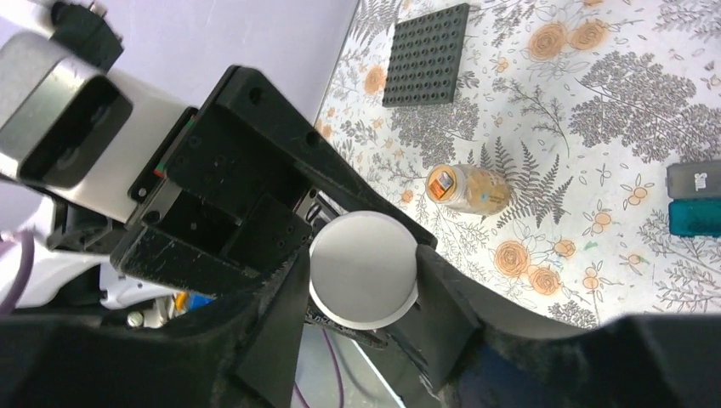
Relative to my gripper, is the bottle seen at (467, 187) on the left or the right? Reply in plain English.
Relative to my fingers, the bottle seen at (467, 187) is on my right.
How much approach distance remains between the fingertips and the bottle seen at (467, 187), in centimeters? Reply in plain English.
The along-axis distance from the fingertips to the bottle seen at (467, 187) works out to 16.4 centimeters.
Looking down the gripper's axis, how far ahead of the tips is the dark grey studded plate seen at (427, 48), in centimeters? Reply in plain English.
Looking down the gripper's axis, the fingertips are behind the dark grey studded plate seen at (427, 48) by 41.5 centimeters.
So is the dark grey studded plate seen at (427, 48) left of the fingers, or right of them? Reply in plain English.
The lateral correction needed for the dark grey studded plate seen at (427, 48) is to the right.
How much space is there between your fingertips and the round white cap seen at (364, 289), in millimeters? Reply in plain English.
Measured at the fingertips, my distance to the round white cap seen at (364, 289) is 19 millimeters.
